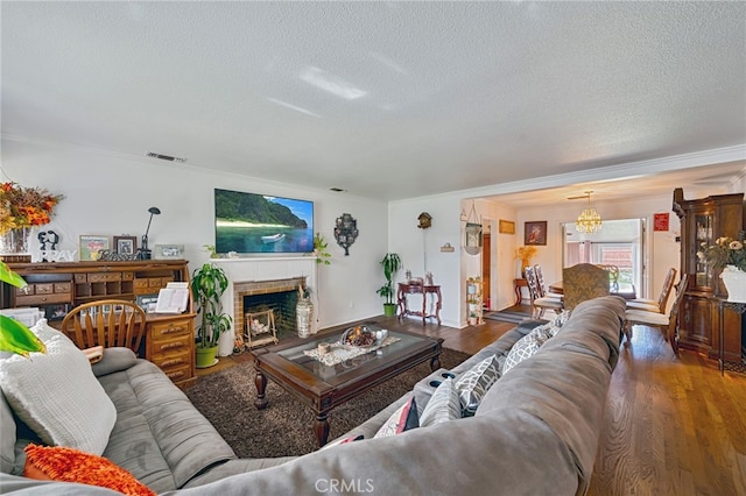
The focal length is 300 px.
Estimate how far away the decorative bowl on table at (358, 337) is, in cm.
270.7
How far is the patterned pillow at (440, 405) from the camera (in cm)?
109.3
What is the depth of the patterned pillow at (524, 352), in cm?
165.3
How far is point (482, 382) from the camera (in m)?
1.310
